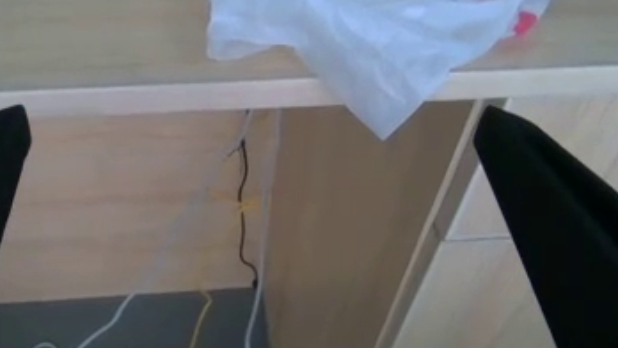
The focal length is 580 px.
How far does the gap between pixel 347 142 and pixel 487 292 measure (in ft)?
0.615

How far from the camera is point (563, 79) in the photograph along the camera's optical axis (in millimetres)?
332

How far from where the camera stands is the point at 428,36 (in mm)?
271

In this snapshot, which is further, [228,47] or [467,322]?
[467,322]

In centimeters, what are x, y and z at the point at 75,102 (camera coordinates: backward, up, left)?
(-27.5, 3.6, 11.6)

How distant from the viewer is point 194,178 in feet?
3.163

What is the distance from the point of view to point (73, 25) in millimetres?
310

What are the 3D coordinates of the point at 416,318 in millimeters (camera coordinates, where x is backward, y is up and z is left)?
(-504, -118, -86)

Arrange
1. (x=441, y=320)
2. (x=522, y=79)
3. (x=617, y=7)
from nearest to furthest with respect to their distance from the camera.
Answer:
(x=522, y=79) < (x=617, y=7) < (x=441, y=320)

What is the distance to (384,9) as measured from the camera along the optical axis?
273 mm

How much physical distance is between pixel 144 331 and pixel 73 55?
0.943 meters

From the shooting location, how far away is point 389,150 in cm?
49.0

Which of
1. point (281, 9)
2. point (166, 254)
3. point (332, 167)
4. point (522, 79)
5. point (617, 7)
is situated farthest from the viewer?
point (166, 254)

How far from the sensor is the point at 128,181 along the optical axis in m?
0.942

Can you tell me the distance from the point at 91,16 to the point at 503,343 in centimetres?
45.7

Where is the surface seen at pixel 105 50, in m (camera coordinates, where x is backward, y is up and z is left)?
(-0.297, 0.066, 0.108)

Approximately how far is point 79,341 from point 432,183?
0.917 m

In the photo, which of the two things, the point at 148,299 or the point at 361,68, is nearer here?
the point at 361,68

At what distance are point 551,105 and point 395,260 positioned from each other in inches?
7.61

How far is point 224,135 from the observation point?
90.7 centimetres

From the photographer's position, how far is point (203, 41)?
311 mm

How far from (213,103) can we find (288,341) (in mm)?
731

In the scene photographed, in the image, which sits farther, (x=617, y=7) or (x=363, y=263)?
(x=363, y=263)
